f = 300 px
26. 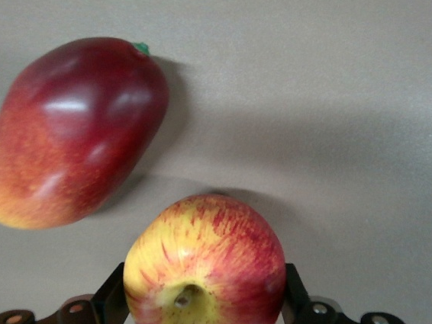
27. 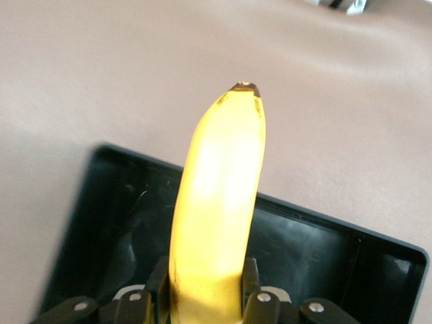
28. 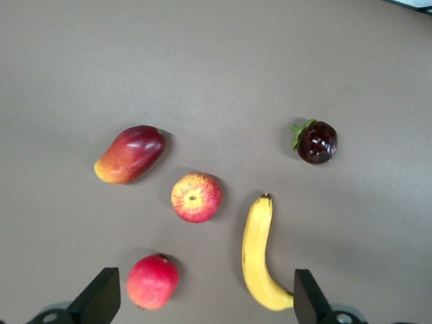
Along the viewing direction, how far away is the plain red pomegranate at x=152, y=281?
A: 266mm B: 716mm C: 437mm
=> C
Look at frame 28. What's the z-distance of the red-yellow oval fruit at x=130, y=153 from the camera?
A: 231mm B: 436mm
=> B
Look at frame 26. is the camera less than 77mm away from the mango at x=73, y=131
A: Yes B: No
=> B
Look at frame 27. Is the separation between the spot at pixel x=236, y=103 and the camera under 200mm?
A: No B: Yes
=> B
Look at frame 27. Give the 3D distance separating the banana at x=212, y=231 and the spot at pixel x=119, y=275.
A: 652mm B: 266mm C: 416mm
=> B
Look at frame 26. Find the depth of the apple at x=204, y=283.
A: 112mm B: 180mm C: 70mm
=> A
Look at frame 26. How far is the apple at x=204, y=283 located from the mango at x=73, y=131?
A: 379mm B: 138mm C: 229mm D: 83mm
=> D
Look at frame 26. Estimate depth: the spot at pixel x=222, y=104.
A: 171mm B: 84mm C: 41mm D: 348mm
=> A
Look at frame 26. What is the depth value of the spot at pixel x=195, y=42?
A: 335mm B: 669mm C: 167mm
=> C
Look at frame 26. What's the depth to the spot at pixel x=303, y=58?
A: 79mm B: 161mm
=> B
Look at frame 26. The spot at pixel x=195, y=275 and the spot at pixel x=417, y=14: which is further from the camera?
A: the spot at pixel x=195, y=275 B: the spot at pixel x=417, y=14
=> B
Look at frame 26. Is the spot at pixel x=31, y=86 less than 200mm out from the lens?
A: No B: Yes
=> B
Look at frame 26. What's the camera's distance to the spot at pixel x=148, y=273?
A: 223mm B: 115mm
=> B
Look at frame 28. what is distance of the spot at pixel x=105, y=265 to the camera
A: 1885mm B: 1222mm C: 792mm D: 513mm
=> D
